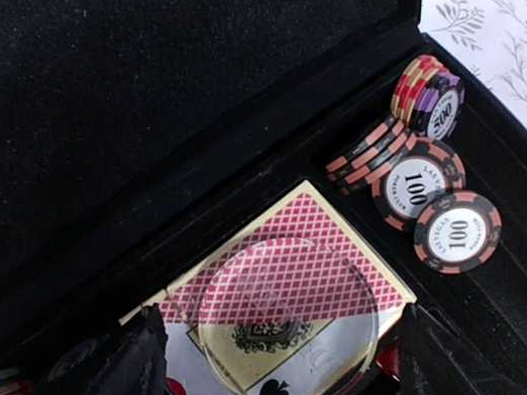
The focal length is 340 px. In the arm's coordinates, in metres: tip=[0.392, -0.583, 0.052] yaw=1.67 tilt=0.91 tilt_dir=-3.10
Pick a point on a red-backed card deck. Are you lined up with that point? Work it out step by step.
Red-backed card deck: pixel (302, 214)
Spot straight below the gripper: (278, 324)
Gap right in the picture: about 0.009 m
Gap up in the picture: about 0.040 m
Picture right, in the arm's axes = (cos(yaw), sin(yaw)) = (cos(1.67), sin(1.67)) = (-0.099, 0.995)
Picture up, in the arm's axes = (-sin(yaw), cos(yaw)) = (-0.995, -0.099)
Move = gap right * picture right + gap up * picture up = 0.009 * (-0.099, 0.995) + 0.040 * (-0.995, -0.099) = (-0.041, 0.005) m
New position = tip + move = (0.392, -0.583) + (-0.041, 0.005) = (0.351, -0.578) m
Length of the move = sqrt((-0.041)^2 + 0.005^2) = 0.041 m
Lined up (within 0.02 m)? 0.041 >= 0.02, so no
